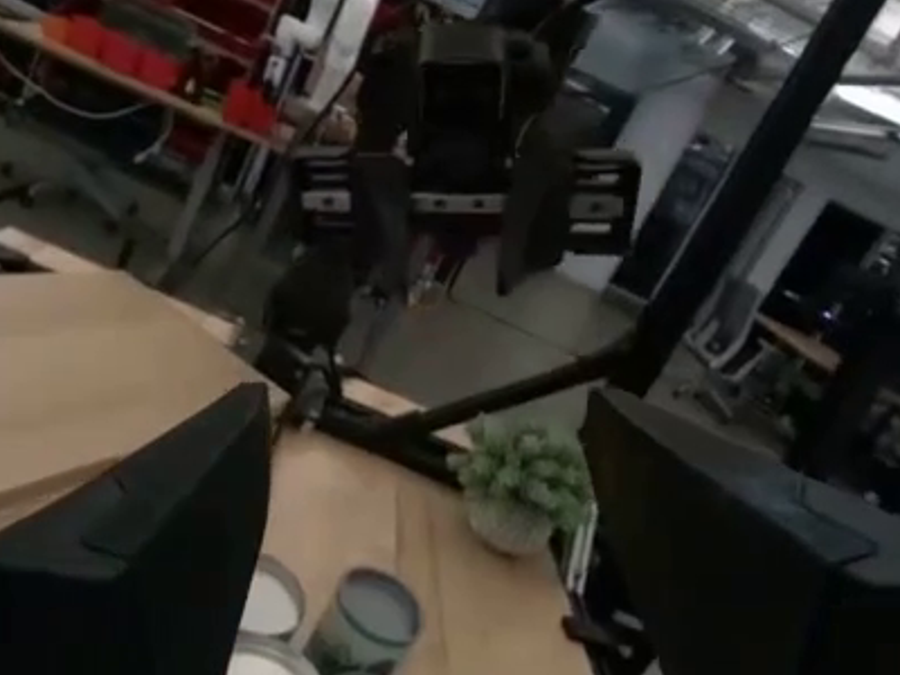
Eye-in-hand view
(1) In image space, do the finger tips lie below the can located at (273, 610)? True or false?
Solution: False
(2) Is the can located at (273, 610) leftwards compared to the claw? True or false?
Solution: True
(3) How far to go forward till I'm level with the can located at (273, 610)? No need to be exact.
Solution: 9 in
